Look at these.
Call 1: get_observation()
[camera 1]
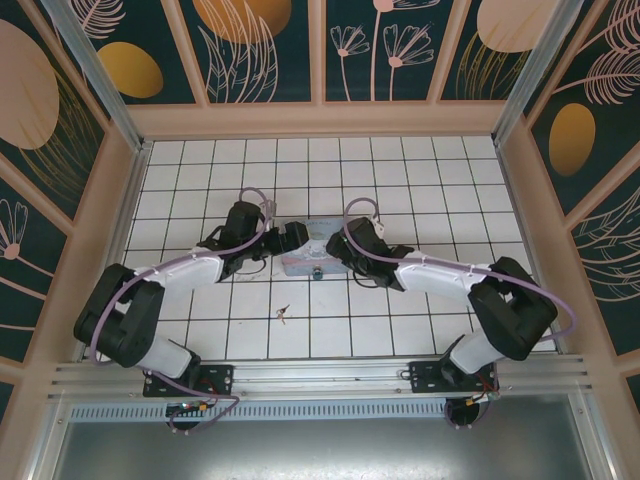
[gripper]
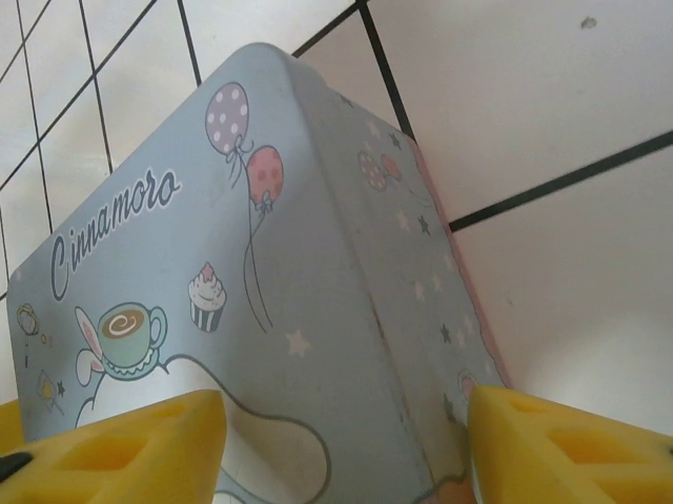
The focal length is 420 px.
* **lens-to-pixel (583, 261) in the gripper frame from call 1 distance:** 12 centimeters
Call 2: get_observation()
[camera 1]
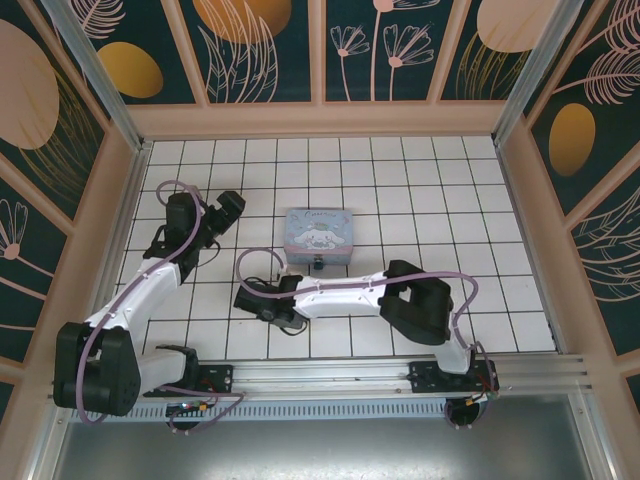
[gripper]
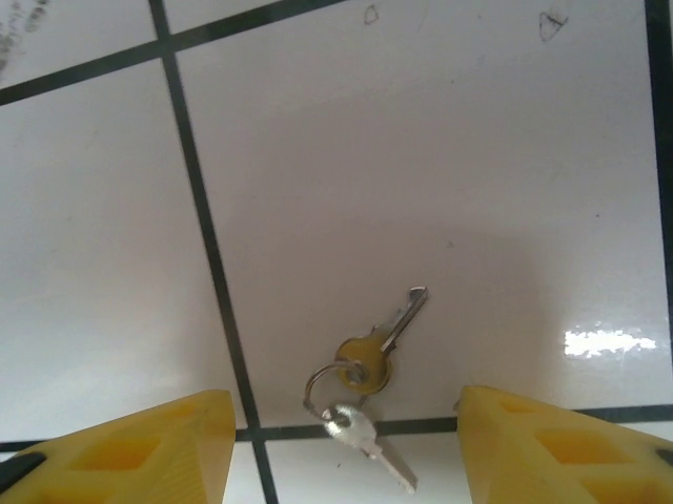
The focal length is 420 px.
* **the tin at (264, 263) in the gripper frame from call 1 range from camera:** 9 centimeters
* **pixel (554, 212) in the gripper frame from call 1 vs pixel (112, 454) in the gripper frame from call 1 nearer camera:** pixel (112, 454) in the gripper frame from call 1
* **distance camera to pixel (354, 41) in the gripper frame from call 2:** 9 centimeters
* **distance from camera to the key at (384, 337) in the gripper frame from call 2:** 10 centimeters
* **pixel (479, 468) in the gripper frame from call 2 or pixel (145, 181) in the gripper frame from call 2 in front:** pixel (479, 468) in the gripper frame from call 2
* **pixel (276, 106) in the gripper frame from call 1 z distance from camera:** 9 centimeters
